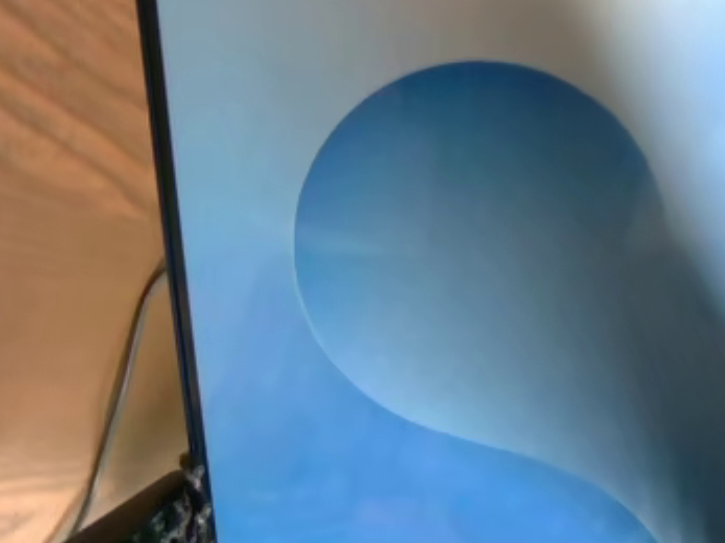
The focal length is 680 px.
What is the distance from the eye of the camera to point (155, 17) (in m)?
0.08

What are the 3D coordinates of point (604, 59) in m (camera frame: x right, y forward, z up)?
(0.027, 0.073, 0.024)

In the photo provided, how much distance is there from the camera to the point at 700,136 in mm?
73

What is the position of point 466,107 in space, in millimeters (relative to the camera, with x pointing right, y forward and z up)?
(12, 77, 19)

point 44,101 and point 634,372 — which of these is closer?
point 634,372

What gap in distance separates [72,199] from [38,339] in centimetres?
7.3

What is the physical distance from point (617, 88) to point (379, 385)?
0.05m

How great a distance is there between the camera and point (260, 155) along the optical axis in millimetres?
83

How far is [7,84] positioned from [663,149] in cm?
27.9

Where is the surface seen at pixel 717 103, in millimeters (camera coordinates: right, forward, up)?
(40, 71, 19)

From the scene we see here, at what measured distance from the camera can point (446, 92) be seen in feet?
0.25

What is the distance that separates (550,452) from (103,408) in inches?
15.75

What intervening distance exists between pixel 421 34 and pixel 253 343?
0.04m

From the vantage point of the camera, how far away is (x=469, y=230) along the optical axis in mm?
80

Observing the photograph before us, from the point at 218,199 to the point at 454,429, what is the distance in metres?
0.04

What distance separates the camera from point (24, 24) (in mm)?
283

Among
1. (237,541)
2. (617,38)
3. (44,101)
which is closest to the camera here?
(617,38)

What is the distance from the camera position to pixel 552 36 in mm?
73

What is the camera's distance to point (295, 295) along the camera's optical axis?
0.282ft

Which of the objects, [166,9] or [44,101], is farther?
[44,101]

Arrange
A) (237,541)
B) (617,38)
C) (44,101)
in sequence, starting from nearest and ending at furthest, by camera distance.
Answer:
(617,38) < (237,541) < (44,101)

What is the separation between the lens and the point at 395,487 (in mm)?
90
